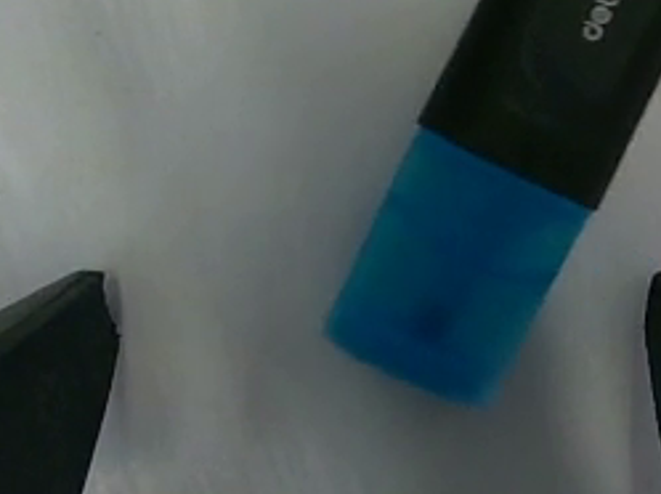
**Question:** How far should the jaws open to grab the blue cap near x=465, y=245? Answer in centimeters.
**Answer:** 2.5 centimeters or so.

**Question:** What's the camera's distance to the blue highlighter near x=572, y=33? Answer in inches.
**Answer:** Depth: 5.3 inches.

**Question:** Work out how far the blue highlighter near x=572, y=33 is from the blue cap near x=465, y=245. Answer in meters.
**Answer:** Around 0.031 meters.

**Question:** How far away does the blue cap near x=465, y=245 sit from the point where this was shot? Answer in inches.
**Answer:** Around 5.4 inches.

